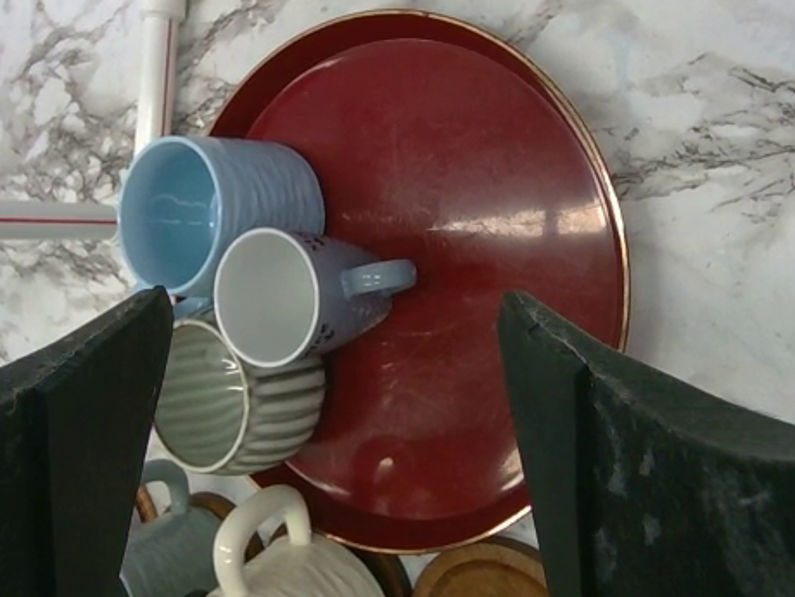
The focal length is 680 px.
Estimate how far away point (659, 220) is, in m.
0.321
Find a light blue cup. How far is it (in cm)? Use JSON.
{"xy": [197, 192], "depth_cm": 45.1}
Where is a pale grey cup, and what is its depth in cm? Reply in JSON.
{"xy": [216, 393], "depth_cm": 43.8}
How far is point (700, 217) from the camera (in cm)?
31.1
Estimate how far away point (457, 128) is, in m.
0.380
